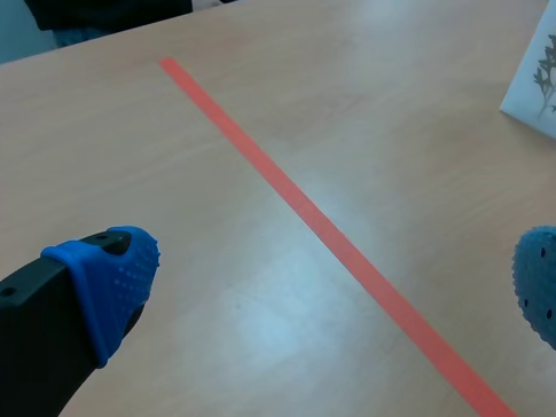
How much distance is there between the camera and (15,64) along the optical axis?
52.1 cm

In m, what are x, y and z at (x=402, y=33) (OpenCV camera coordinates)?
(0.156, -0.218, 0.560)

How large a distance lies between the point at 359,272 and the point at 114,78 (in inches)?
13.59

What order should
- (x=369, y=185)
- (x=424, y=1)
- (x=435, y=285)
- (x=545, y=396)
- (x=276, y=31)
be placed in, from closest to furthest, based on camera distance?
1. (x=545, y=396)
2. (x=435, y=285)
3. (x=369, y=185)
4. (x=276, y=31)
5. (x=424, y=1)

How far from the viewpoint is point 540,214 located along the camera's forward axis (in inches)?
15.12

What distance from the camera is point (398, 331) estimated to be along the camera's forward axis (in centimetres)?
31.7

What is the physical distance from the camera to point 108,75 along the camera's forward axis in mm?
507

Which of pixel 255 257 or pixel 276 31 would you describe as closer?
pixel 255 257

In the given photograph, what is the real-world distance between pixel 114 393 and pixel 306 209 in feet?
0.664

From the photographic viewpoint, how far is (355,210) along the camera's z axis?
0.388 meters

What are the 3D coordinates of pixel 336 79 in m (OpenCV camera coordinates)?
(0.065, -0.143, 0.502)

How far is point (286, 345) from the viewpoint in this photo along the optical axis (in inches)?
12.30

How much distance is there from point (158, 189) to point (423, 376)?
264mm

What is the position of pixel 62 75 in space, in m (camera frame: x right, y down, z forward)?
(-0.235, -0.146, 0.509)

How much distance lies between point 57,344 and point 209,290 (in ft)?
0.856

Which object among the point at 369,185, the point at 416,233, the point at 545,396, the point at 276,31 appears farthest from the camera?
the point at 276,31

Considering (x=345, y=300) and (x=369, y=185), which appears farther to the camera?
(x=369, y=185)

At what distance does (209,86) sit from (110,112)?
0.105 metres

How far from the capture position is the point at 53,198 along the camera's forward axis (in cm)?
39.7

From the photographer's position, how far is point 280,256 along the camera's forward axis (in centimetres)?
35.9

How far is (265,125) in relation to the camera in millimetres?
456

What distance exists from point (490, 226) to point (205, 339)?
0.827ft

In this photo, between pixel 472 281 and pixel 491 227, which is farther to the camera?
pixel 491 227
